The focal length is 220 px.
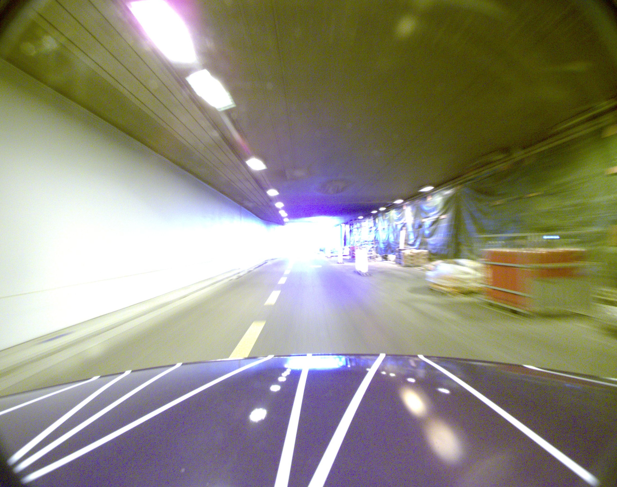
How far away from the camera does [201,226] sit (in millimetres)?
9296

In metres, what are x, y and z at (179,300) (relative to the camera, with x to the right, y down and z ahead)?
(-3.96, 1.65, 6.58)

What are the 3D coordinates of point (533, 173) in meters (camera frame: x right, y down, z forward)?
(7.10, -2.28, 6.86)

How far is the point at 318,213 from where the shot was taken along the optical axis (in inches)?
799

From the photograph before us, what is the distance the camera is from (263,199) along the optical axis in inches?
512

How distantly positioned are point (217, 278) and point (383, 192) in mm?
9941

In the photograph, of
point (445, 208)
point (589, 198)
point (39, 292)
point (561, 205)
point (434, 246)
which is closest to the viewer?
point (39, 292)

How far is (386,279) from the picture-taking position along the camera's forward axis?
9.57 meters

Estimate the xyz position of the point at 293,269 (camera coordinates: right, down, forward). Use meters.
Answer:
(-1.08, 1.56, 14.29)

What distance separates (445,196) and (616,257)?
6.66m

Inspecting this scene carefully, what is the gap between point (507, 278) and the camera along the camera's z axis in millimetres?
4261

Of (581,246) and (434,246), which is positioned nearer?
(581,246)

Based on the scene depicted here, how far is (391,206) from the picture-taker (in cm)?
1743

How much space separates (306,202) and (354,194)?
329 centimetres

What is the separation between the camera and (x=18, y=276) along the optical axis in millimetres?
3387

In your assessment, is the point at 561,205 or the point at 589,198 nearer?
the point at 589,198

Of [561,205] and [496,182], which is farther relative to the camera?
[496,182]

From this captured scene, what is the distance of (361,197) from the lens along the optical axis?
13.5m

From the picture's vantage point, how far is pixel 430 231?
12.4 metres

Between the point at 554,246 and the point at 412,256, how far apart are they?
6.10 metres

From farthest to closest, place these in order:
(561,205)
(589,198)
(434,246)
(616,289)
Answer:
(434,246), (561,205), (589,198), (616,289)

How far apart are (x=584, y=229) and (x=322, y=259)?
16.8 metres

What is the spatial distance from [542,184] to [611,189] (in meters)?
1.63
